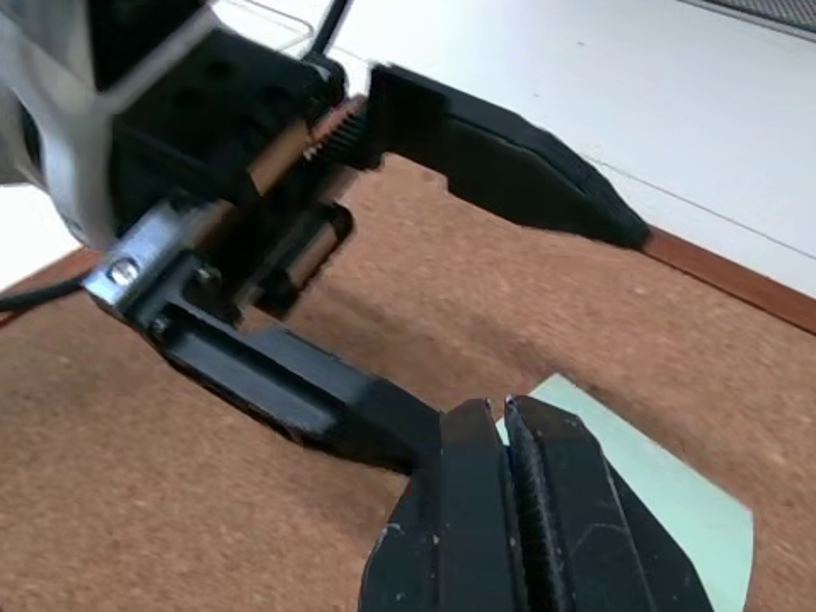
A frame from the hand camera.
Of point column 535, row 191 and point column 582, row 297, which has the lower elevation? Point column 582, row 297
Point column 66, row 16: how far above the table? 165 millimetres
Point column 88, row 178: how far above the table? 129 millimetres
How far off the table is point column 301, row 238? 104 millimetres
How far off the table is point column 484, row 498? 147 millimetres
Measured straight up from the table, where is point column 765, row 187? 0 millimetres
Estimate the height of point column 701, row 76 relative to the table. 0 millimetres
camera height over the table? 210 millimetres
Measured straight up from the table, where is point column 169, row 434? 18 millimetres
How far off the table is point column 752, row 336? 16 millimetres
